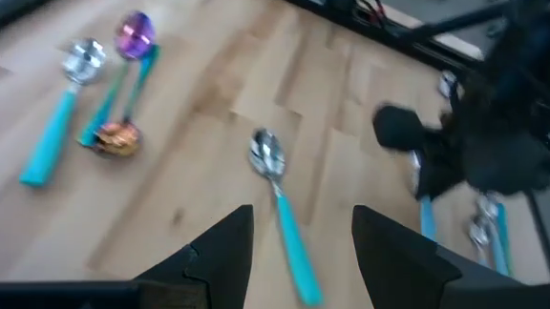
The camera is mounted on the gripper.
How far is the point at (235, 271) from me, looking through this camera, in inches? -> 3.0
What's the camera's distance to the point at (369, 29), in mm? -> 599
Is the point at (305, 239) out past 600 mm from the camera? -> No
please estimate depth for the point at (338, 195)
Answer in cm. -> 36.3
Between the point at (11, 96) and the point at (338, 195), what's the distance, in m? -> 0.363
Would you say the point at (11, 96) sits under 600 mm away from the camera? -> Yes
